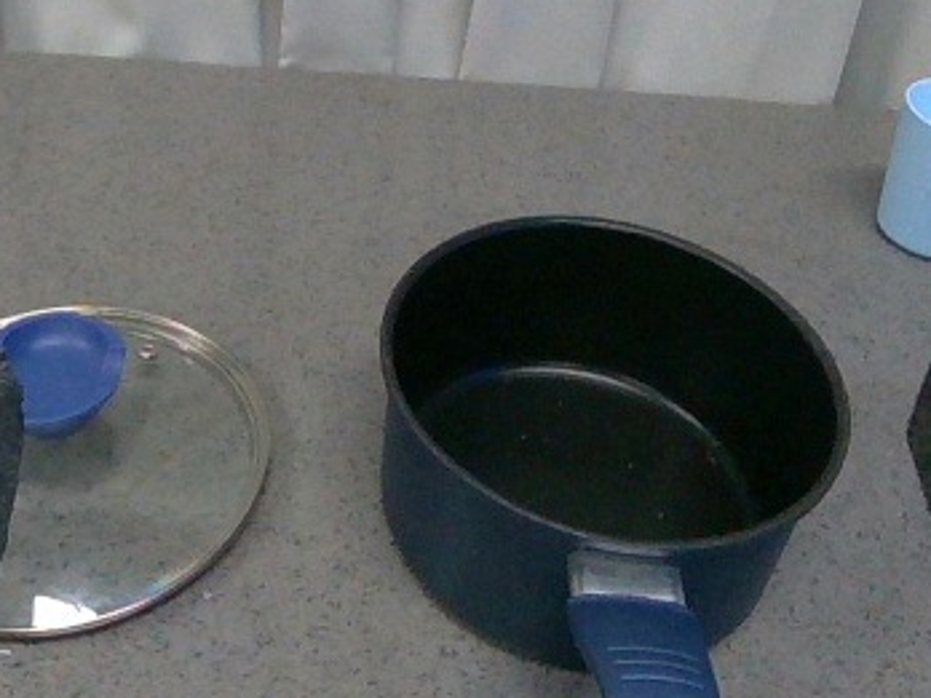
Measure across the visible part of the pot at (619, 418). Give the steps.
Physical size ≈ 13.5 cm
Edge pixels: (384, 451), (775, 563)
Size in the image = sqrt((775 - 384)^2 + (563 - 451)^2) = 407 px
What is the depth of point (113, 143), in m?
0.644
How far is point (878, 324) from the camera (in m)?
0.548
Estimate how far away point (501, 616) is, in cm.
36.5
